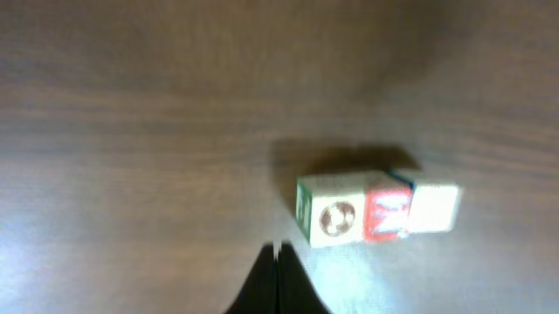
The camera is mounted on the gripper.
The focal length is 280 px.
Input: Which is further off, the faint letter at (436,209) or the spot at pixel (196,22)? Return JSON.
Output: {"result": "faint letter at (436,209)"}
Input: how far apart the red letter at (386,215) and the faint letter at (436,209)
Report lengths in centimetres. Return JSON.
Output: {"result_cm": 3.5}
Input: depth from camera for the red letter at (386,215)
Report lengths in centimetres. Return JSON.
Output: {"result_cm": 16.4}
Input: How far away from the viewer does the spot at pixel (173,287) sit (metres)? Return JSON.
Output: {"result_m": 0.180}
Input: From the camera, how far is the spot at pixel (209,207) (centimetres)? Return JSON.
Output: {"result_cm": 17.0}
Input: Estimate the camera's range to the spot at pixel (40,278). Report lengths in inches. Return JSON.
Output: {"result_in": 6.3}
